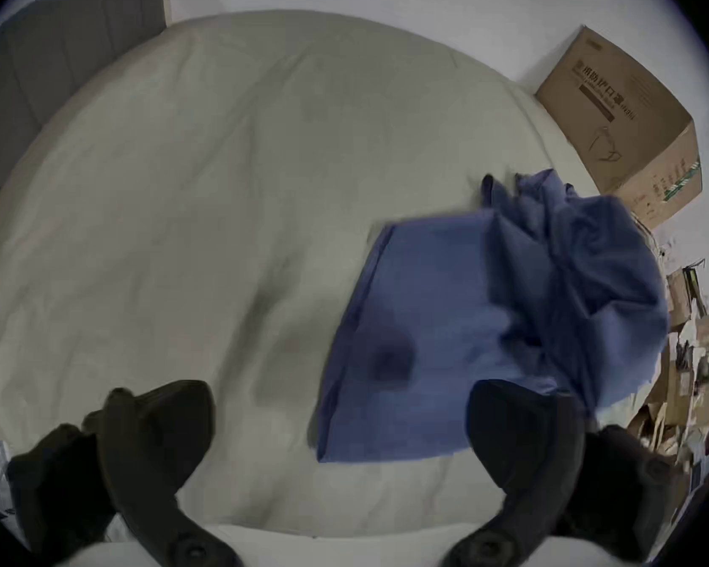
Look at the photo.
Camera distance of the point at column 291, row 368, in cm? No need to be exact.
The depth is 13 cm.
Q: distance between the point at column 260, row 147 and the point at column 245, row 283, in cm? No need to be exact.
About 12 cm, straight-line.
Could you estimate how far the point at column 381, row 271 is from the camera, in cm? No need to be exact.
Approximately 16 cm.
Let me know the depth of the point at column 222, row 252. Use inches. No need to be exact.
Roughly 5 in.
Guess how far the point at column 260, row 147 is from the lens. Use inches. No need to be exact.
About 7 in from the camera.
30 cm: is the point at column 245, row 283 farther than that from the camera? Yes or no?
No.
